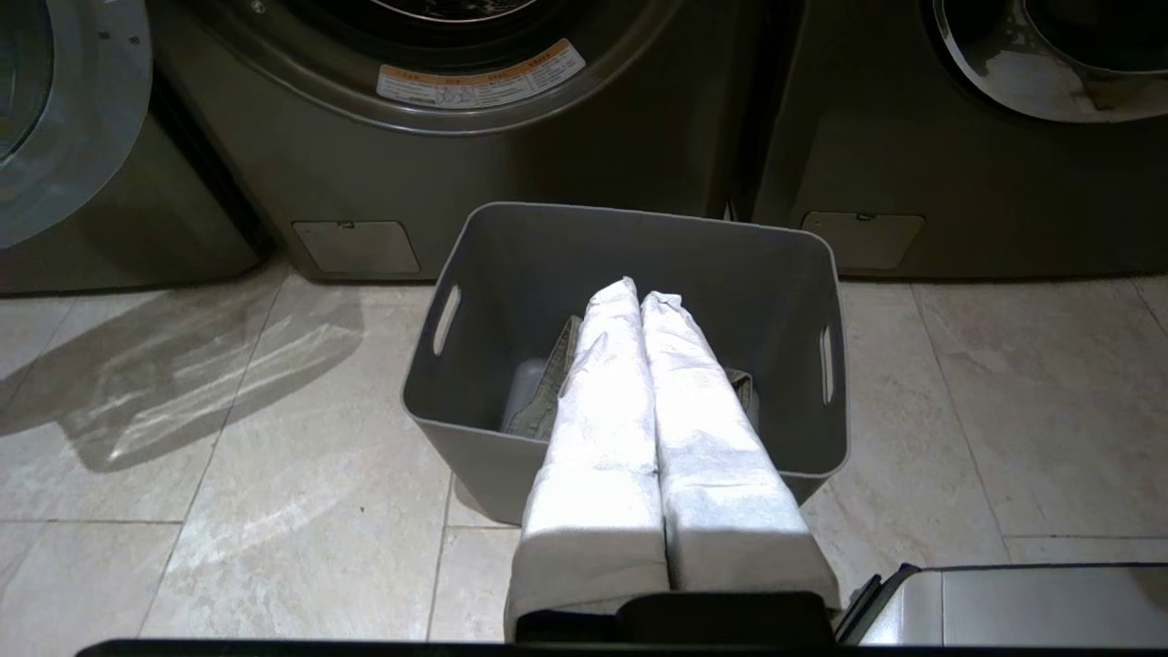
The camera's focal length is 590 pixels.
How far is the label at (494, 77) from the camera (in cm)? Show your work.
Physical size ≈ 23.8 cm
Opposite edges: (378, 94), (585, 64)
Apparent size = √((585 − 378)² + (94 − 64)²) = 209 px
Distance from the camera = focal length × physical size / apparent size = 590 × 23.8 / 209 = 67.2 cm
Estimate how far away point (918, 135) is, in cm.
68.8
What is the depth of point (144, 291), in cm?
94.6
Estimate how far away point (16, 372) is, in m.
0.865
